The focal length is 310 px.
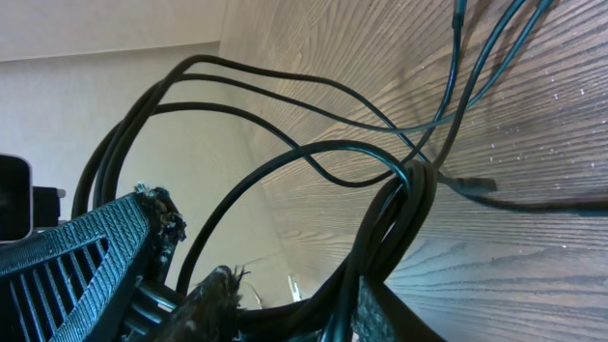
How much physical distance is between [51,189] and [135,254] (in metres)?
0.119

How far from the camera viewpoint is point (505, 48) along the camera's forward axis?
207mm

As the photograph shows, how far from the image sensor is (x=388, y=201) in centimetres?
11.7

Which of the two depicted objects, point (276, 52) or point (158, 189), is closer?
point (158, 189)

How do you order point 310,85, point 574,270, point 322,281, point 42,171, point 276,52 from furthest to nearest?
1. point 42,171
2. point 322,281
3. point 276,52
4. point 310,85
5. point 574,270

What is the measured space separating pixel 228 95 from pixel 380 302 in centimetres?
91.6

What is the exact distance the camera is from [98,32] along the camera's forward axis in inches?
27.43

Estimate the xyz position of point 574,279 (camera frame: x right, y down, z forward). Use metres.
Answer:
(0.182, 0.073, 0.211)

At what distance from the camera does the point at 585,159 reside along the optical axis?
0.611ft

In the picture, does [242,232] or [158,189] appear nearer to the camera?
[158,189]

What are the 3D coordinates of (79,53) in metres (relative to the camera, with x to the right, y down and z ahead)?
(-0.548, -0.287, 0.750)

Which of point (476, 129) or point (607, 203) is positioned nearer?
point (607, 203)

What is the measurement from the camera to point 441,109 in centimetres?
26.4

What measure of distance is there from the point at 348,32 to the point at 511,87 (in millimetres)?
191

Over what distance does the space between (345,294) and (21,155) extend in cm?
94.2

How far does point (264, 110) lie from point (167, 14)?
319mm

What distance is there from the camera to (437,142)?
28.2 centimetres

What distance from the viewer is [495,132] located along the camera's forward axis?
230 mm

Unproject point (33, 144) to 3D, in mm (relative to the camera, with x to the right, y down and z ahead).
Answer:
(-656, -64, 743)

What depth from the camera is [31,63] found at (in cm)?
76.8

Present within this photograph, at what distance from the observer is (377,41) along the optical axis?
311mm

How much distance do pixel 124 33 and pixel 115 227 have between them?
80.6 centimetres

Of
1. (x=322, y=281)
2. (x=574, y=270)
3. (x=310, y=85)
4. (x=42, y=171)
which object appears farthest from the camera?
(x=42, y=171)
